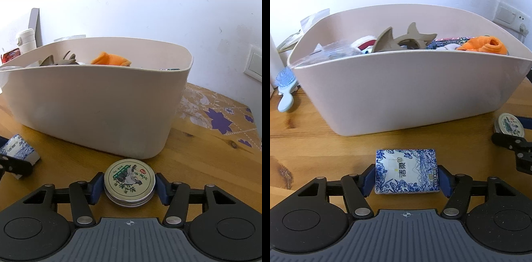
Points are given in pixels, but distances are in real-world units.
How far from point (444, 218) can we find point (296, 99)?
0.961 ft

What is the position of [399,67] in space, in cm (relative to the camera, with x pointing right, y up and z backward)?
(-0.1, 4.2, -9.4)

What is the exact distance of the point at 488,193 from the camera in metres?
0.07

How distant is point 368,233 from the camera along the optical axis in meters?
0.05

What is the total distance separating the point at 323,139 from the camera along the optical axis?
0.19 metres

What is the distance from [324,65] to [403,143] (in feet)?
0.42

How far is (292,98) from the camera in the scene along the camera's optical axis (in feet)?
0.67

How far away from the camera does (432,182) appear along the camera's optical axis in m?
0.13

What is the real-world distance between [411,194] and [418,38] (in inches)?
6.56

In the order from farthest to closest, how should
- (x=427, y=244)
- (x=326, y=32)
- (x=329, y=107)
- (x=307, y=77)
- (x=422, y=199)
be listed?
(x=326, y=32) > (x=422, y=199) > (x=329, y=107) > (x=307, y=77) > (x=427, y=244)

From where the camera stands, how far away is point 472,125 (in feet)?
0.64

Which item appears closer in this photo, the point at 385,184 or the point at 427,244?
the point at 427,244

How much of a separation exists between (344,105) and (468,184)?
4.36 inches

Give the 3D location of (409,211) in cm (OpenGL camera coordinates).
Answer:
(0.4, -3.6, -6.2)

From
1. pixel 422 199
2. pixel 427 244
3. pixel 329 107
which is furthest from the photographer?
pixel 422 199

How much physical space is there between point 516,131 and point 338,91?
8.60 inches

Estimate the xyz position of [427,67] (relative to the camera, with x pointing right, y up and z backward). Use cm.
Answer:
(1.8, 4.4, -9.8)

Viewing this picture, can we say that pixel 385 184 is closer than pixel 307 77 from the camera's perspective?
No

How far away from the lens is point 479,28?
20.6 cm

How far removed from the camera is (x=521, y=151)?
124 millimetres

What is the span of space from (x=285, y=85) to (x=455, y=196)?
1.049ft

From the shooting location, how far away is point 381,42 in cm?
13.3
